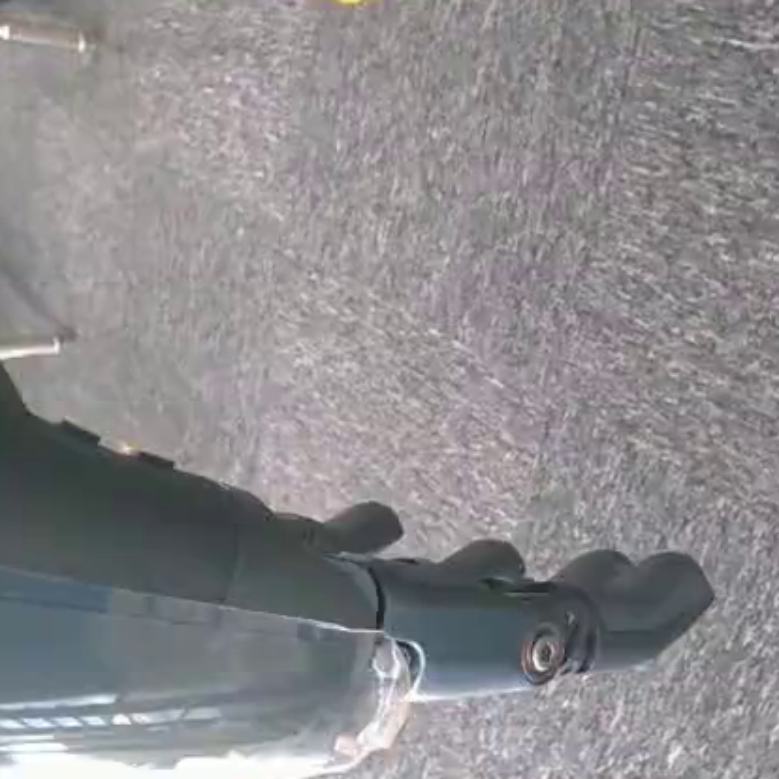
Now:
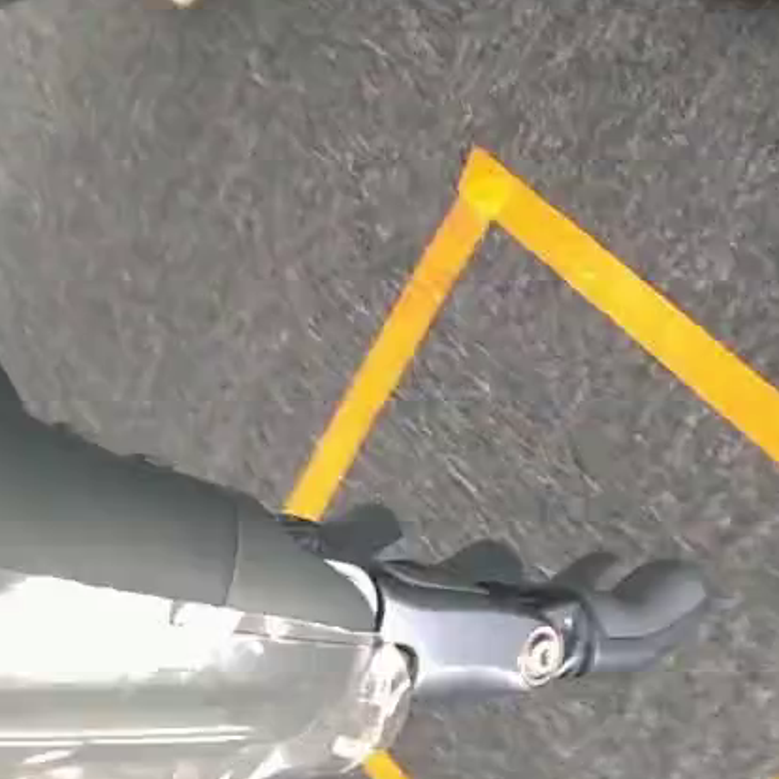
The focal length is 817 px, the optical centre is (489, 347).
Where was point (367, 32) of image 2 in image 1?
out of view
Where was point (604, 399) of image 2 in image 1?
out of view
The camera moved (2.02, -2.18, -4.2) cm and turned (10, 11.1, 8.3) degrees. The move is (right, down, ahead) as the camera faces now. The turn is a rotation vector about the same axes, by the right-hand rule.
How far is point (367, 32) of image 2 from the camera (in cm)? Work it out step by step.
In image 1: out of view, so can't triangulate
Depth by eye ≈ 74.1 cm
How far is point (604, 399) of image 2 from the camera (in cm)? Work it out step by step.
In image 1: out of view, so can't triangulate
Depth by eye ≈ 66.9 cm
